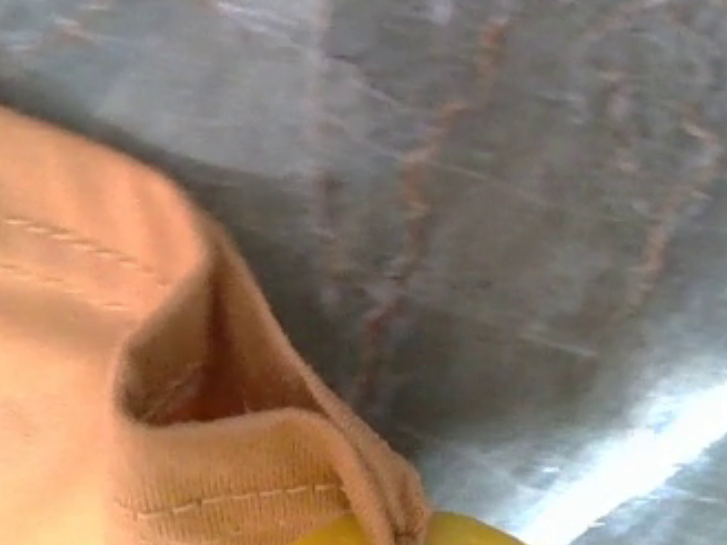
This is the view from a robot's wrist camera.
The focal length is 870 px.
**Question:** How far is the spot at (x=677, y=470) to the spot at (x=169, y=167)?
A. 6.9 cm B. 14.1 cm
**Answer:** A

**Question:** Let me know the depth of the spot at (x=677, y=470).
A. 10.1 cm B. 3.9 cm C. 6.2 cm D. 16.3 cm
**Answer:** A

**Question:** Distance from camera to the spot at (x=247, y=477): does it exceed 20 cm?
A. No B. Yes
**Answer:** A

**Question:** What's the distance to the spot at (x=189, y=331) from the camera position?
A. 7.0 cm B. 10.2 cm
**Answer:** B

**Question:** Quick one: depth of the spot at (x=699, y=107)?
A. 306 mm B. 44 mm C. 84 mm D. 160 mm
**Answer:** C

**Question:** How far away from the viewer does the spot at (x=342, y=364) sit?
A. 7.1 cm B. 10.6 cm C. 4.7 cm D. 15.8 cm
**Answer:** B

